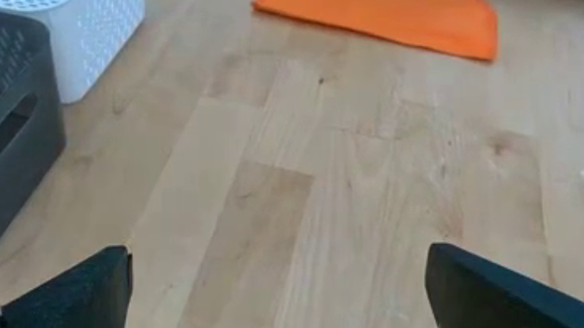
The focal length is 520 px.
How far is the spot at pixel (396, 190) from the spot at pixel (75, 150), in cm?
20.9
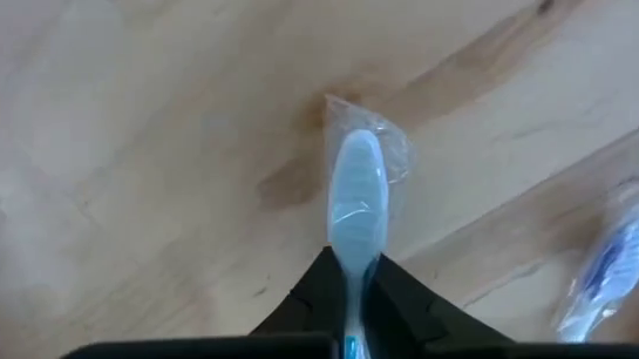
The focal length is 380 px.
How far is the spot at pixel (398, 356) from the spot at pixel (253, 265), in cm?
6.4
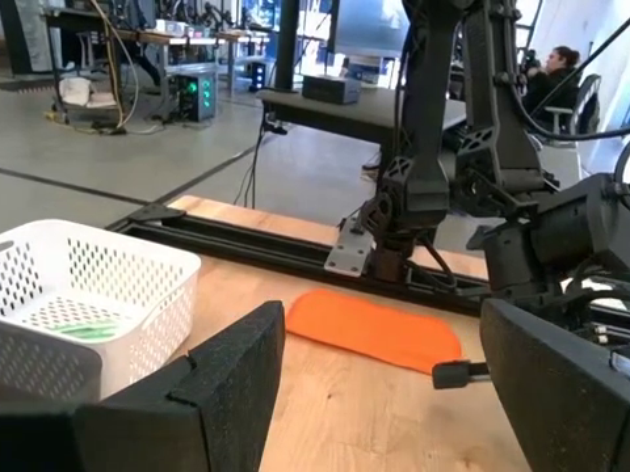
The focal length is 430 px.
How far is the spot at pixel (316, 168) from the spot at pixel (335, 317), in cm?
319.4
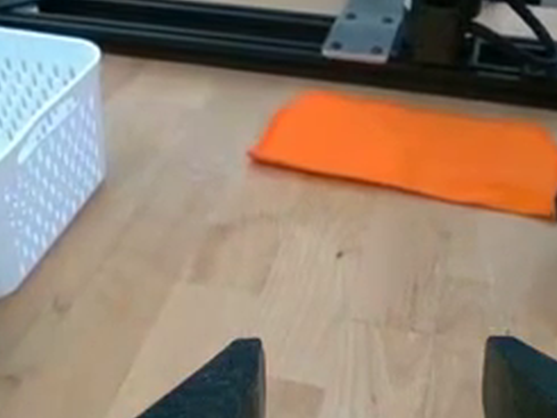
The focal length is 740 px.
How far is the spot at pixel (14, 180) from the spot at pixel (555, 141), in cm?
34.5
